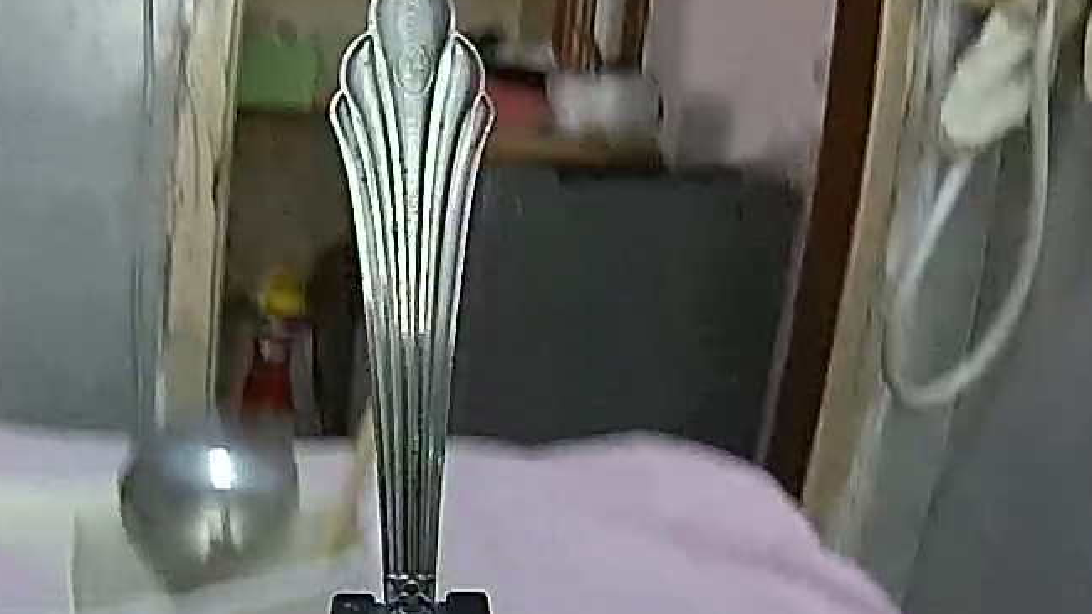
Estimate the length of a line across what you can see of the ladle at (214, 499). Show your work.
Real span ~ 4.3 cm
Endpoints: (122, 520), (298, 481)
Span in pixels = sqrt((298 - 122)**2 + (520 - 481)**2) = 180 px
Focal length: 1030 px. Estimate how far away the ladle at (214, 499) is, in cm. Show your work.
Depth = focal length * real span / span in pixels = 1030 * 4.3 / 180 = 24.6 cm
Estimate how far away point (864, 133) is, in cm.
102.8
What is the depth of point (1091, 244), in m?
0.851
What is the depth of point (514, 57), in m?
2.084
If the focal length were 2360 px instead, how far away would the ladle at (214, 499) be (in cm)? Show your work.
Depth = focal length * real span / span in pixels = 2360 * 4.3 / 180 = 56.4 cm
